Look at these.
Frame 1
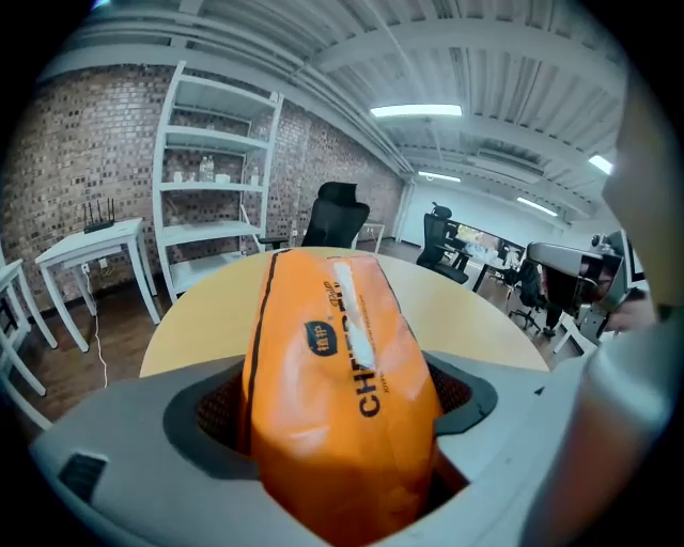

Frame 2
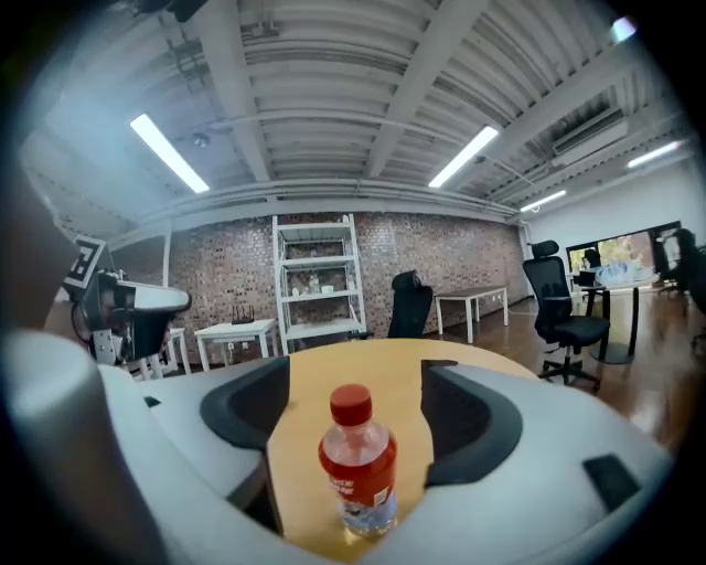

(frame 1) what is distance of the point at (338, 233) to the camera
approx. 1.08 m
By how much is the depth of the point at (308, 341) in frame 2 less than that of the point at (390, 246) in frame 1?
2.08 m
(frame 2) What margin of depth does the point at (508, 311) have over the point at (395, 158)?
approx. 0.71 m
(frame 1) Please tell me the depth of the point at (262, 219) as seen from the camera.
approx. 1.39 m
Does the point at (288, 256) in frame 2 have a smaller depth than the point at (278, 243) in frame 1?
no
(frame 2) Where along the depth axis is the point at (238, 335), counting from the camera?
approx. 1.40 m
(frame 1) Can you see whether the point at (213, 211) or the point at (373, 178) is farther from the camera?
the point at (373, 178)
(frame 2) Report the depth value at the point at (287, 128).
approx. 1.40 m
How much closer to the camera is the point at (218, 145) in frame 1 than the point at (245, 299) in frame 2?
1.10 m
